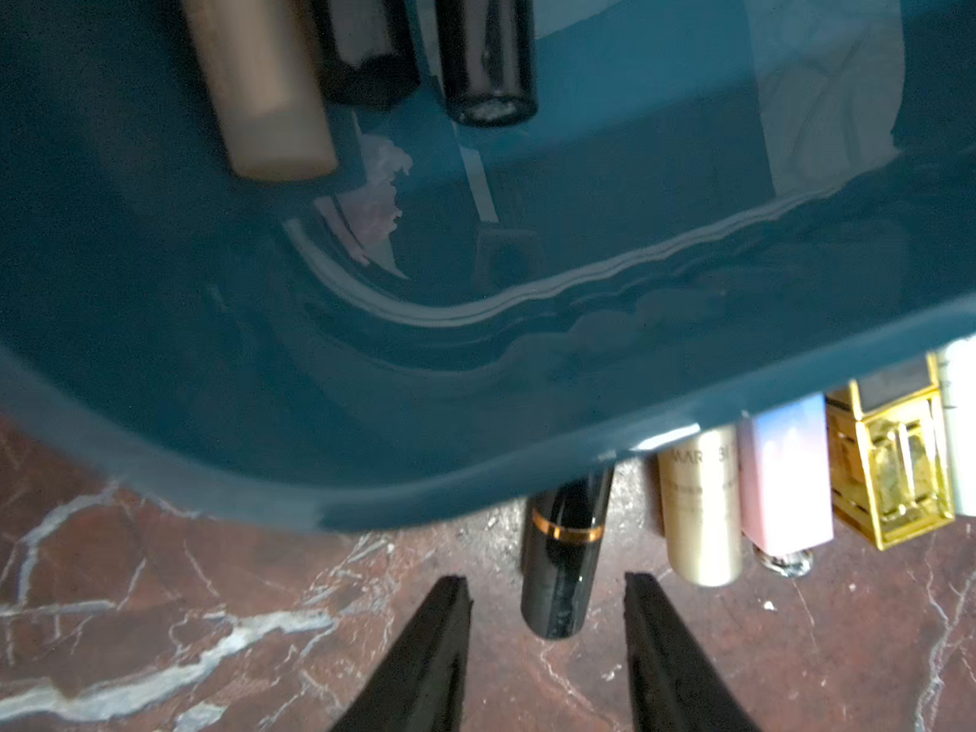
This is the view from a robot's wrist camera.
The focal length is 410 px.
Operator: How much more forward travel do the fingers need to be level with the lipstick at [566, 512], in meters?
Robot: About 0.016m.
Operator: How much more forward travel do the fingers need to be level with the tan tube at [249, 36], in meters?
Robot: About 0.034m.
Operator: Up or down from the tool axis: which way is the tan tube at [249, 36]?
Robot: Up.
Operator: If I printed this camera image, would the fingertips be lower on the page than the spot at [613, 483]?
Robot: Yes.
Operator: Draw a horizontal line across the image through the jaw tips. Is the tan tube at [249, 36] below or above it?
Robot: Above.
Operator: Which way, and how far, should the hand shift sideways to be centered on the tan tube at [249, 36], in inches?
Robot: 2.2in left.
